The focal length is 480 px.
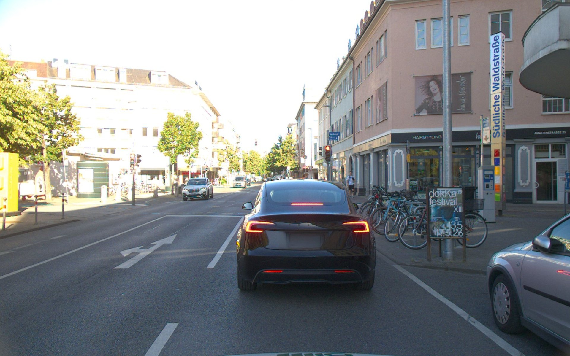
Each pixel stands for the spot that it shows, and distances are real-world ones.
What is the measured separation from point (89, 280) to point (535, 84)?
11.4 m

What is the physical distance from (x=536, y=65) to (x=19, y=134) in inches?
769

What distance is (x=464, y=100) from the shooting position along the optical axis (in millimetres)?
26182

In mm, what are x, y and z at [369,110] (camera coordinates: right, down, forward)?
(5719, -4414, 34359)

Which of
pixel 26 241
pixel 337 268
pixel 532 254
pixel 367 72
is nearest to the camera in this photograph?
pixel 532 254

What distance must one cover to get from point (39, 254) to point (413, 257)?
298 inches

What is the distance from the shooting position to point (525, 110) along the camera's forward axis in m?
25.2

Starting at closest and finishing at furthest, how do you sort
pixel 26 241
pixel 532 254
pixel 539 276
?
1. pixel 539 276
2. pixel 532 254
3. pixel 26 241

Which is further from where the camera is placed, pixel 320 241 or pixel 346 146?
pixel 346 146

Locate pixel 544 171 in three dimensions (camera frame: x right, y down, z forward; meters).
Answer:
(15.49, -0.23, 29.10)

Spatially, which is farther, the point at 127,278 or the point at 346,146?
the point at 346,146

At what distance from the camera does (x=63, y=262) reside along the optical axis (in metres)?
8.90

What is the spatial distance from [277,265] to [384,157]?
25.4 meters

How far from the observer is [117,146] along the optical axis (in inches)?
3131

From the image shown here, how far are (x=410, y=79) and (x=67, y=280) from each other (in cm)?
2338

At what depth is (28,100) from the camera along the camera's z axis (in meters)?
21.2

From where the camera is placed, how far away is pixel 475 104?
26022mm

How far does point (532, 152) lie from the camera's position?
25.2 m

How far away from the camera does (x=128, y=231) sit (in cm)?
1399

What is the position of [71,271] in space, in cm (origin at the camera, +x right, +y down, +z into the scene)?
(-365, 153, 803)

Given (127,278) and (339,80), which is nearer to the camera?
(127,278)

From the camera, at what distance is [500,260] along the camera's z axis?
5.08 metres

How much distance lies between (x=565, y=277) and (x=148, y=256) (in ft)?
24.0
